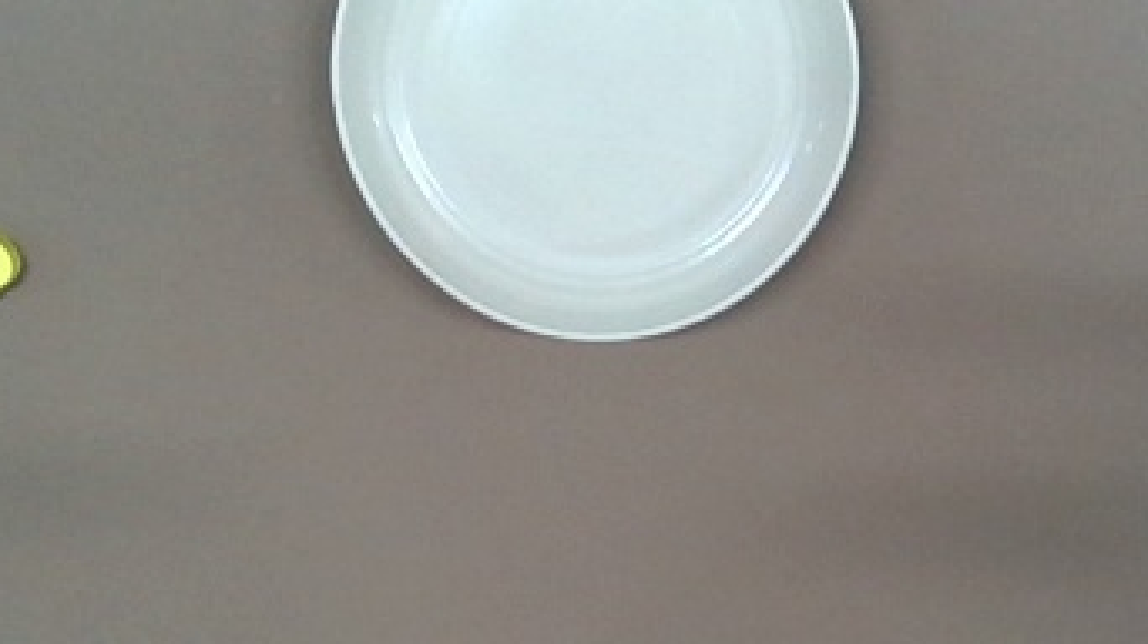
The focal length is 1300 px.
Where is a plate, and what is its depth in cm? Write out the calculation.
Pixel: (592, 25)
Opposite edges: (333, 73), (857, 73)
Apparent span = 857 − 333 = 524 px
Physical span ≈ 19.9 cm
Distance from the camera = focal length × physical span / apparent span = 1300 × 19.9 / 524 = 49.4 cm
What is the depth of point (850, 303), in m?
0.544
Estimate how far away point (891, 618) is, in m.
0.589
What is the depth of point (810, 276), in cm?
54.0
